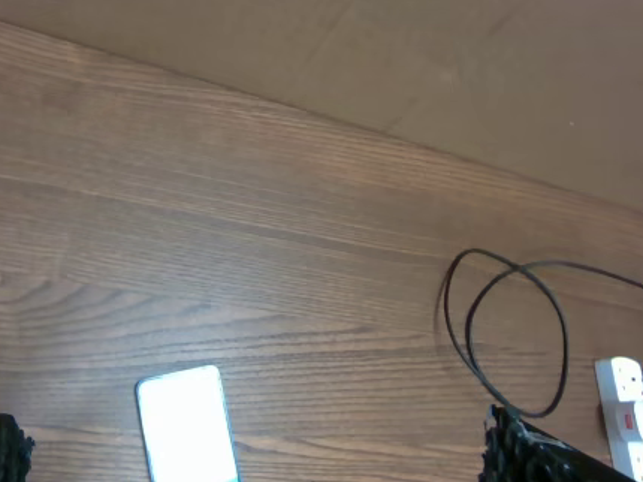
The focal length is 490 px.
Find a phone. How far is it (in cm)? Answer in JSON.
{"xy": [184, 415], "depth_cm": 42.9}
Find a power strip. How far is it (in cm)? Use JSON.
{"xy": [636, 460], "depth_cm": 59.7}
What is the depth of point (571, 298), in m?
0.671
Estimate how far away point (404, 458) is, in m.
0.506
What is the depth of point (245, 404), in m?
0.460
